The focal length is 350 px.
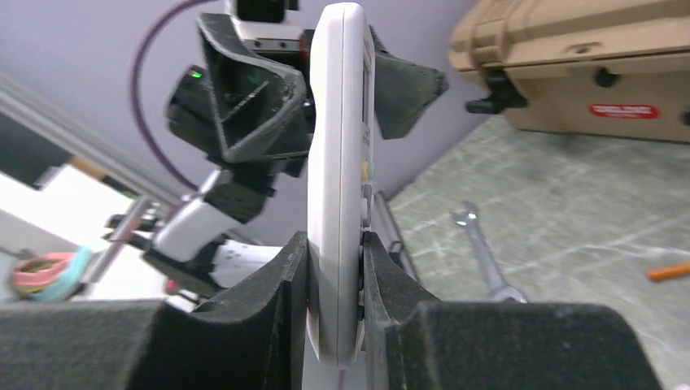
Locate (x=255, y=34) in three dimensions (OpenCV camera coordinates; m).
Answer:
(-0.072, -0.119, 0.262)

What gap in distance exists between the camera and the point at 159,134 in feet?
2.191

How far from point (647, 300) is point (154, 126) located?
775 millimetres

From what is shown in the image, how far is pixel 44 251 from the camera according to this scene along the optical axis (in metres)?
2.551

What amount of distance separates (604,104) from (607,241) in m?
0.172

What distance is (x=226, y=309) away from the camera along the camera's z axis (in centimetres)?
7.0

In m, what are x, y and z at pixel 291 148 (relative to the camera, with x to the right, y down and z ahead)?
(-0.036, -0.027, 0.213)

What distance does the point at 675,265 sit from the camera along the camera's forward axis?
0.361 m

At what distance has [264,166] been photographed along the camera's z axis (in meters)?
0.350

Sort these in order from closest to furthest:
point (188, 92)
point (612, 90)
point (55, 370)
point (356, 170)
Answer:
point (55, 370), point (356, 170), point (188, 92), point (612, 90)

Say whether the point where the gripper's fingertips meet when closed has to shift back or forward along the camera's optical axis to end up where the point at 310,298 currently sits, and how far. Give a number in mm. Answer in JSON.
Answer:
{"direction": "back", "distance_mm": 24}

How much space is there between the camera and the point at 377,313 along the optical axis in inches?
2.70

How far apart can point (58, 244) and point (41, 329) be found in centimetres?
331.6

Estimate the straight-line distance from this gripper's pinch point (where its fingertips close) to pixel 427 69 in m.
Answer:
0.129

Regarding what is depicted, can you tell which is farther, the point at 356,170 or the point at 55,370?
the point at 356,170

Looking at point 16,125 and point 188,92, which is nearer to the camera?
point 188,92

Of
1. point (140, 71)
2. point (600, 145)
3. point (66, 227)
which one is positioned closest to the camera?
point (600, 145)

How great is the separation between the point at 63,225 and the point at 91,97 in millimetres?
2606

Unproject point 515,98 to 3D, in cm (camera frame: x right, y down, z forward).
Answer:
(23.3, -13.5, 50.0)

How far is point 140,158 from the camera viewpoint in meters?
0.687

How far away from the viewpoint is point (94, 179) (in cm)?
285.9

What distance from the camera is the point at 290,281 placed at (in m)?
0.092

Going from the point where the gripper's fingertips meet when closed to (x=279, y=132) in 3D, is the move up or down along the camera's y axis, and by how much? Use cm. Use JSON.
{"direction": "up", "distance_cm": 5.2}

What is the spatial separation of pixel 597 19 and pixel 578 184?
222 millimetres

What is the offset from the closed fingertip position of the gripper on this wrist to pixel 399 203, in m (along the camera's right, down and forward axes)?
(0.106, 0.003, 0.596)

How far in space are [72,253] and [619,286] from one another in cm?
323.3

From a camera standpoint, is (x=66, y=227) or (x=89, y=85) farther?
(x=66, y=227)
